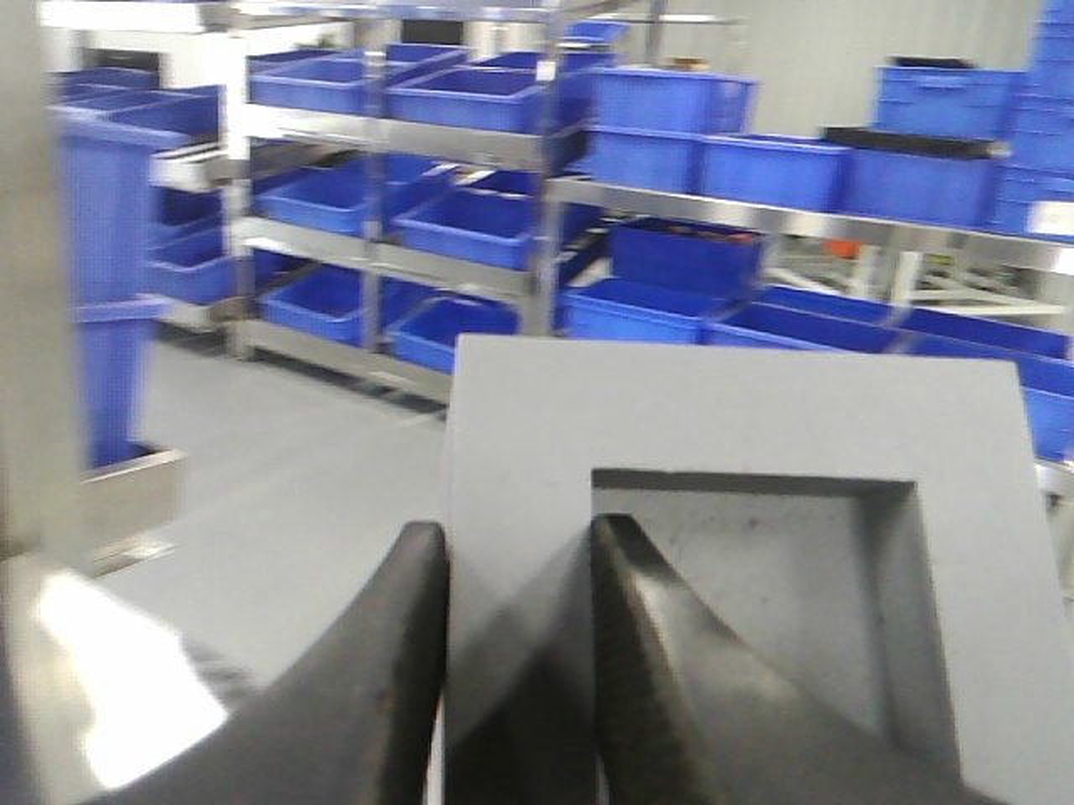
<question>need width of the blue bin at pixel [781, 171]
Use metres.</question>
<answer>about 0.17 meters</answer>
<question>Quick question, how long is the blue bin at pixel [781, 171]? Use metres.</question>
<answer>about 0.36 meters</answer>
